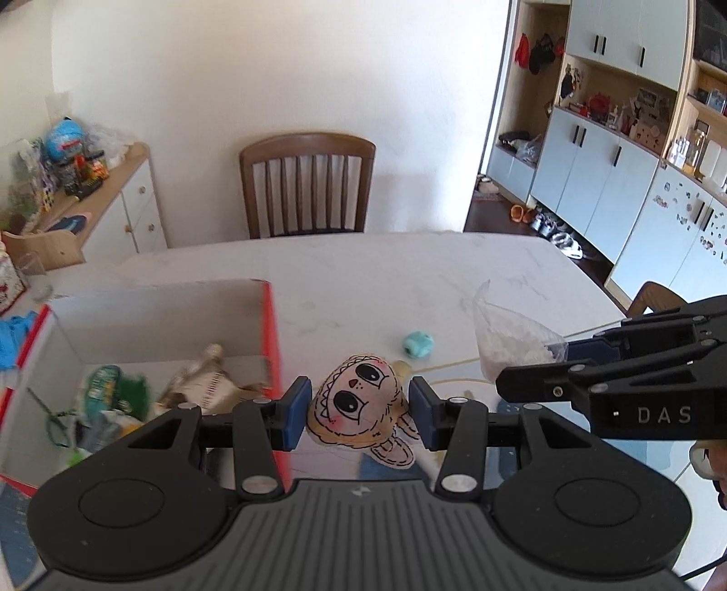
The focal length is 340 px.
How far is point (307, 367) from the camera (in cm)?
38.4
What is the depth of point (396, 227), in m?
1.431
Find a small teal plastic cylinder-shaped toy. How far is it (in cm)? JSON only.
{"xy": [417, 345], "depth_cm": 39.5}
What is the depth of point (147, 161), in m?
0.902
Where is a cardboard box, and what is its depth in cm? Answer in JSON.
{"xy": [150, 331], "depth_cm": 32.8}
